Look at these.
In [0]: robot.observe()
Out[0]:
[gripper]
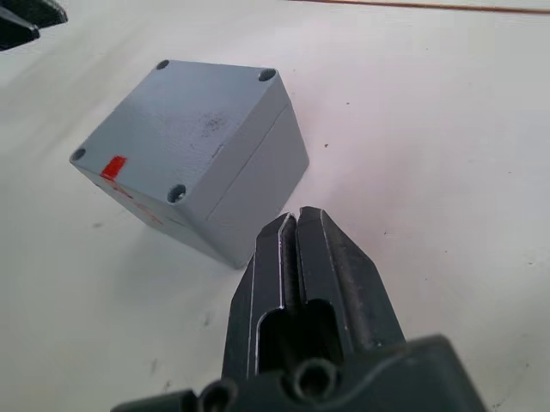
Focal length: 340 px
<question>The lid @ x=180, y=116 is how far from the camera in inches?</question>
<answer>5.2 in</answer>
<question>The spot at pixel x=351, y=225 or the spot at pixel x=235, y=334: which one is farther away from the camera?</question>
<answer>The spot at pixel x=351, y=225</answer>
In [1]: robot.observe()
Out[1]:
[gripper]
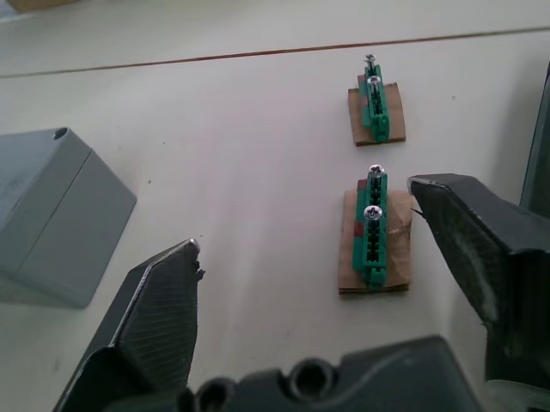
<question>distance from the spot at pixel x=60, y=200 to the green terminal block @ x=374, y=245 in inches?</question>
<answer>5.2 in</answer>
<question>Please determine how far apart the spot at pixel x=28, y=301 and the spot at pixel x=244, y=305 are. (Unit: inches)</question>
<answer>4.3 in</answer>
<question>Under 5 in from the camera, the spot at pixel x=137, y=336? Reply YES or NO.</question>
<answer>YES</answer>
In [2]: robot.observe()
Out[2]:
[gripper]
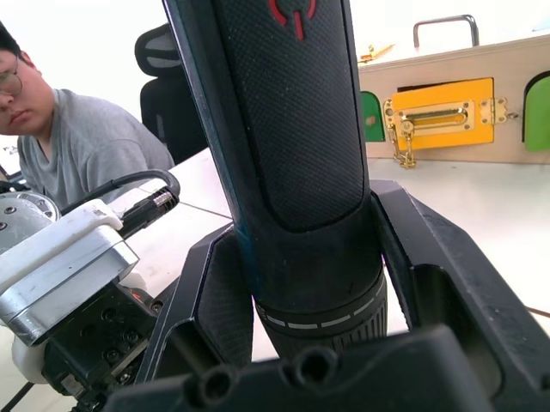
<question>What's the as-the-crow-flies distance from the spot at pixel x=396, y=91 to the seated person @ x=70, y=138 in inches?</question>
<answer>31.2 in</answer>
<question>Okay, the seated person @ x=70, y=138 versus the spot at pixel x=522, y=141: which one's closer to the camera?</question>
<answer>The spot at pixel x=522, y=141</answer>
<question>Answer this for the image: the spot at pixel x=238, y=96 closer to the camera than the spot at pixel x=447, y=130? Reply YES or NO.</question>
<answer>YES</answer>
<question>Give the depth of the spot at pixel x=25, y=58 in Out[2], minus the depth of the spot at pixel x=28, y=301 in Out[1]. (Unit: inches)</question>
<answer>25.1 in</answer>
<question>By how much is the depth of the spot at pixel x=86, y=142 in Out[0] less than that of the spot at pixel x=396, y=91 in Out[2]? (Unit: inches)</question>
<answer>8.9 in</answer>
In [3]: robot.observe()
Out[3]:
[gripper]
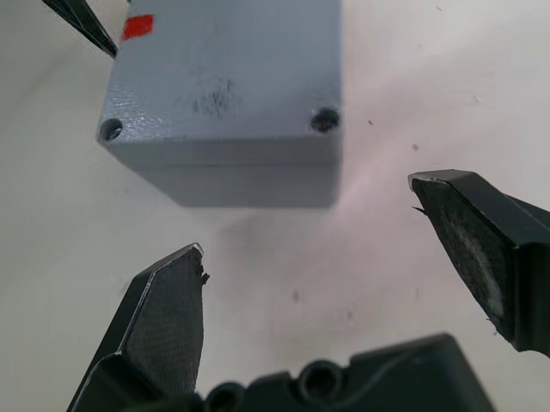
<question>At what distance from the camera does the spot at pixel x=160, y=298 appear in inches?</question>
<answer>3.1 in</answer>
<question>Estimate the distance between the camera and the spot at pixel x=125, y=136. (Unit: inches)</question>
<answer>3.6 in</answer>
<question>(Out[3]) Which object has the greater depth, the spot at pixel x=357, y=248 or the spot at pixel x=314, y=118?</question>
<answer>The spot at pixel x=357, y=248</answer>
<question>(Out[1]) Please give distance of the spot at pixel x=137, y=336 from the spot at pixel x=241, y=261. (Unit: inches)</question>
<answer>2.9 in</answer>
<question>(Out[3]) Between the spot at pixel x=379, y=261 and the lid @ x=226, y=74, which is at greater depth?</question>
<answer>The spot at pixel x=379, y=261</answer>
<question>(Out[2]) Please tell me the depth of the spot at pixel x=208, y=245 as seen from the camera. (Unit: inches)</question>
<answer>3.2 in</answer>
